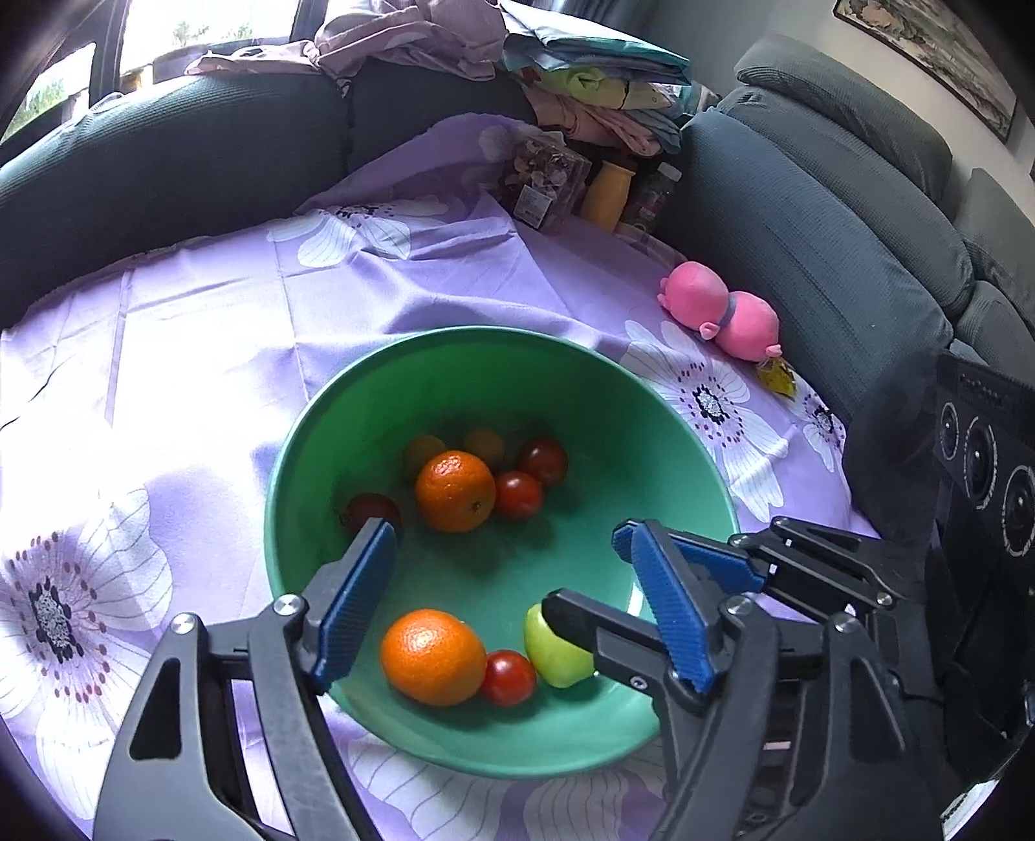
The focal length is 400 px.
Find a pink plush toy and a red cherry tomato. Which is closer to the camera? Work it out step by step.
Pink plush toy: pixel (718, 310), depth: about 43.2 cm
Red cherry tomato: pixel (518, 495), depth: about 20.8 cm
Depths: 20.8 < 43.2
Answer: red cherry tomato
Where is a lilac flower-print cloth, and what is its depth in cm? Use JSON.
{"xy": [214, 336], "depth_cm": 23.3}
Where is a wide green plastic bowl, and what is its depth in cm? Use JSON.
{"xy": [680, 453], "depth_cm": 19.9}
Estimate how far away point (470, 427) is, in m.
0.229
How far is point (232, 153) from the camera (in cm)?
28.3
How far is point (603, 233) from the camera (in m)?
0.551
